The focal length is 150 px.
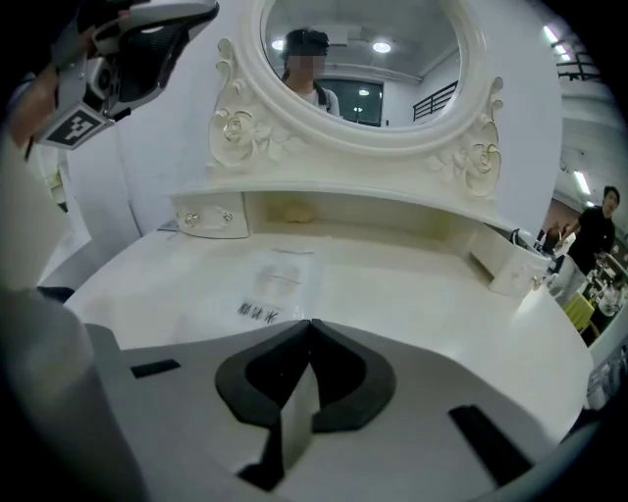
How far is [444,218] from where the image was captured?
0.252 metres

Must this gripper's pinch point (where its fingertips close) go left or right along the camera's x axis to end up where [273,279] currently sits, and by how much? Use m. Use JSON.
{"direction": "left", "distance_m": 0.043}

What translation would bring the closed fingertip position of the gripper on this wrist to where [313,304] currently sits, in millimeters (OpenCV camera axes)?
(4, 2, 35)

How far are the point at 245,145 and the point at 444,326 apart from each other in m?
0.423

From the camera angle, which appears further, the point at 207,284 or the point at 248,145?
the point at 248,145

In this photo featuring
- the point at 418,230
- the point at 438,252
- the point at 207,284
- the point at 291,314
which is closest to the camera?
the point at 291,314

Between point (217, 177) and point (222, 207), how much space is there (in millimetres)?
157

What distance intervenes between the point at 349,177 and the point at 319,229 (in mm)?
116

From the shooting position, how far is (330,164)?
0.259m

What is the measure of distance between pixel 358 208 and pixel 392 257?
128 mm

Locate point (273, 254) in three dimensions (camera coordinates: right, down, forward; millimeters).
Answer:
(-62, 7, 207)

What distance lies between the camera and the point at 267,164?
0.891 ft

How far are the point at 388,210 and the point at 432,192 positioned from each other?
10.6cm

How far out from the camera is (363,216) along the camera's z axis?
0.985ft

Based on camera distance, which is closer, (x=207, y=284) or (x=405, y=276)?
(x=207, y=284)

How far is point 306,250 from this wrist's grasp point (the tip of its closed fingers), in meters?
0.124

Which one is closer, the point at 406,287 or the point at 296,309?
the point at 296,309

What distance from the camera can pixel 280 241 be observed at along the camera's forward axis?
23.5cm

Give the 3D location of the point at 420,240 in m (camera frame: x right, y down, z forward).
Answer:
(0.206, -0.017, 0.262)

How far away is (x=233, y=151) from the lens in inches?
10.11

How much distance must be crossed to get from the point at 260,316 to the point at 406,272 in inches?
7.42

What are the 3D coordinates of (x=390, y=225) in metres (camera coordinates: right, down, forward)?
(0.158, -0.050, 0.301)

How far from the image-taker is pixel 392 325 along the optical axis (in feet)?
0.401

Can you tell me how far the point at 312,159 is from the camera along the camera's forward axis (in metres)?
0.258

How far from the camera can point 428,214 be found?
0.879ft

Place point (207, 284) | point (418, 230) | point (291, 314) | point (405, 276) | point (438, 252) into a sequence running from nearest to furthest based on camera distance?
point (291, 314)
point (207, 284)
point (405, 276)
point (438, 252)
point (418, 230)
